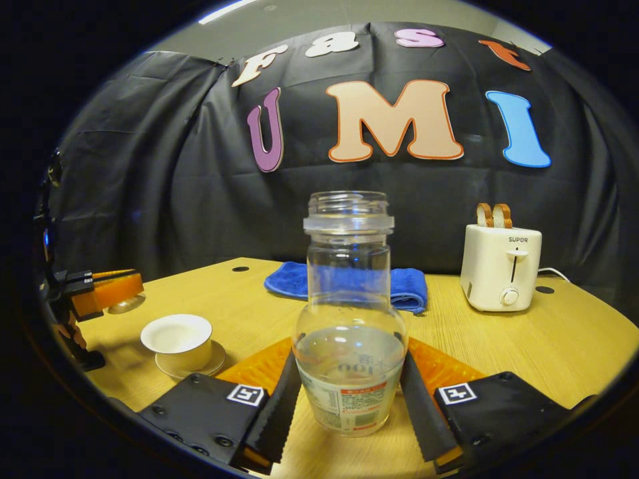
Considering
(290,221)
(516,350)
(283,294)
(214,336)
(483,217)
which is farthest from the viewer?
(290,221)

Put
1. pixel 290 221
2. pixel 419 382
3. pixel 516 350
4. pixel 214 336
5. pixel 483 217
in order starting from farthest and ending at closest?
pixel 290 221
pixel 483 217
pixel 214 336
pixel 516 350
pixel 419 382

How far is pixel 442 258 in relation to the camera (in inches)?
19.64

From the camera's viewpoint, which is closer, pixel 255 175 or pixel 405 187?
pixel 405 187

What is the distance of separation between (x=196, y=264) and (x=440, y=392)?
3.690ft

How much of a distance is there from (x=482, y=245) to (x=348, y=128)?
0.505 metres

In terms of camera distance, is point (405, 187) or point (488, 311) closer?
point (488, 311)

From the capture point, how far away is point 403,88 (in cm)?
44.1

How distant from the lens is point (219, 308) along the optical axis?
14.96 inches

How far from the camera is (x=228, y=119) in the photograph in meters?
0.784

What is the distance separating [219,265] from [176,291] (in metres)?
0.285

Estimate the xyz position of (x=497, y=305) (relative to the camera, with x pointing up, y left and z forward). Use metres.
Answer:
(-0.127, -0.292, 0.248)

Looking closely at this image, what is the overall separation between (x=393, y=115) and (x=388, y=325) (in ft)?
1.998

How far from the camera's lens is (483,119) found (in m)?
0.356

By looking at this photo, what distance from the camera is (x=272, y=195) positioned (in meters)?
0.714

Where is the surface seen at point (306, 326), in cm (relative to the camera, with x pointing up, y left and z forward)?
(-4.9, 0.8, 9.8)

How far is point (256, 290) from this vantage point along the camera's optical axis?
0.490 metres

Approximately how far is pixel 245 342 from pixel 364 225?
0.909 feet

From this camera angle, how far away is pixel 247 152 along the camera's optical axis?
74.1cm

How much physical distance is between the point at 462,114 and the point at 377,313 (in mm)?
620

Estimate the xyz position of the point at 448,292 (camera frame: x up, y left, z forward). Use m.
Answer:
(-0.133, -0.279, 0.394)

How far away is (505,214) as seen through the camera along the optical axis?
29.5 cm
